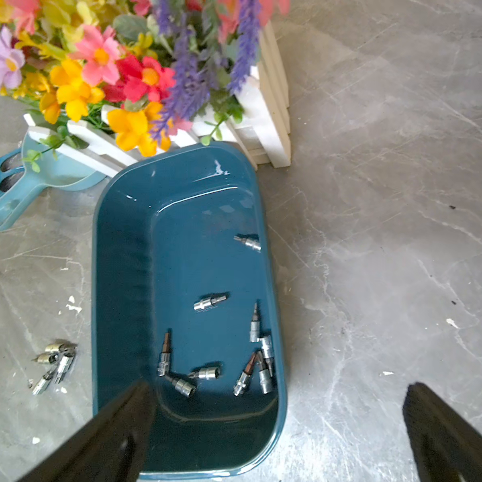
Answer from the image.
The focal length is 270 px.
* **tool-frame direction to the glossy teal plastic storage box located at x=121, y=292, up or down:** down
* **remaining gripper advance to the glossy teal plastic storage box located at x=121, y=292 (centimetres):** 15.7
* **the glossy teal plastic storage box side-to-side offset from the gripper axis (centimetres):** 15.4 left
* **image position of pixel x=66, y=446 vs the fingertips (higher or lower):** lower
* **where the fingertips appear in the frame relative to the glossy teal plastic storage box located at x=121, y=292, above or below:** below
